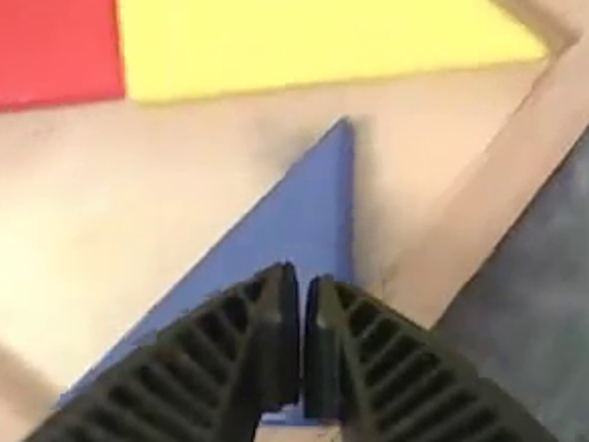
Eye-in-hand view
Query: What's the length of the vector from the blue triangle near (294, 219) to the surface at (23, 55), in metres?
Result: Estimated: 0.053 m.
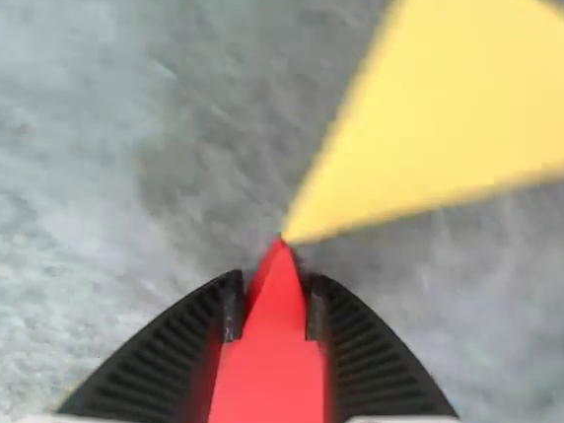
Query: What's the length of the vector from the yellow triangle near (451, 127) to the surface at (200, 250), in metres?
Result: Estimated: 0.073 m.
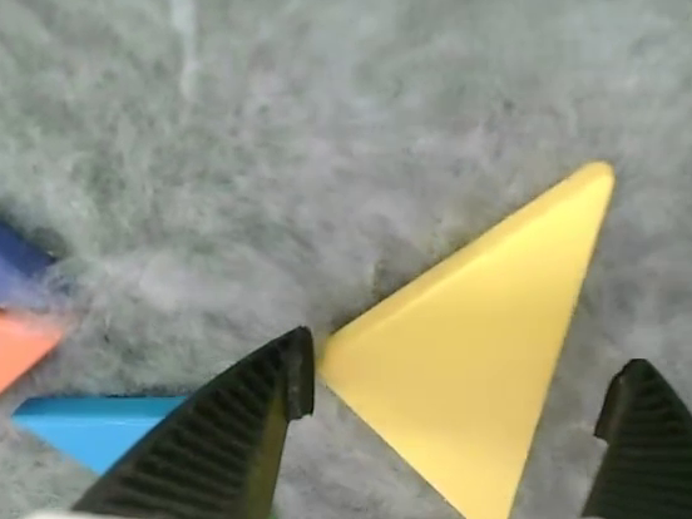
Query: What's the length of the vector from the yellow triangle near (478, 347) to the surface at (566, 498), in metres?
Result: Estimated: 0.060 m.
